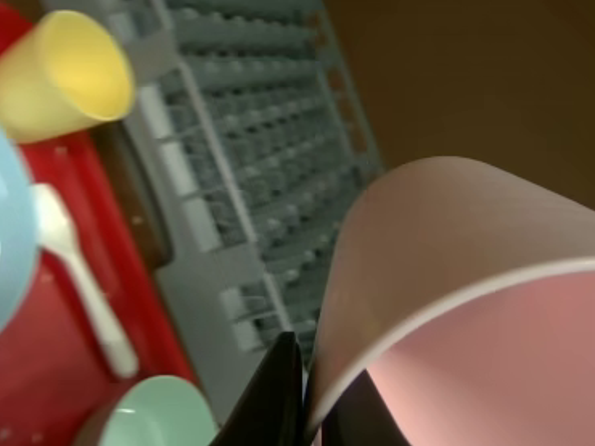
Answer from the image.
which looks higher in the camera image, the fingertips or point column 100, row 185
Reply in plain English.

In the camera image, point column 100, row 185 appears higher than the fingertips.

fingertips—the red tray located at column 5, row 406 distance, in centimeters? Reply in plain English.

The red tray located at column 5, row 406 sits 30.2 cm from the gripper's fingertips.

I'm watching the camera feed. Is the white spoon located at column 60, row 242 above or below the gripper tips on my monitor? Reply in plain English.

In the picture, the white spoon located at column 60, row 242 is above the gripper tips.

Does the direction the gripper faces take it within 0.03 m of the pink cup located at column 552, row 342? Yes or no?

no

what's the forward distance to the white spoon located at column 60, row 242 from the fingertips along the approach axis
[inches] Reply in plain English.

Along the tool axis, the white spoon located at column 60, row 242 sits beyond the tool tip by 9.3 in.

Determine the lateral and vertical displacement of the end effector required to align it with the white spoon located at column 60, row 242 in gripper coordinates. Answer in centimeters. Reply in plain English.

Aligning the claw with the white spoon located at column 60, row 242 in the tool frame takes 18.1 cm to the left and 13.4 cm down.

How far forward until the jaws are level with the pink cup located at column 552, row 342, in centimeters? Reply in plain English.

Depth-wise, along the approach, the pink cup located at column 552, row 342 lies in front of the fingers by 2.1 cm.

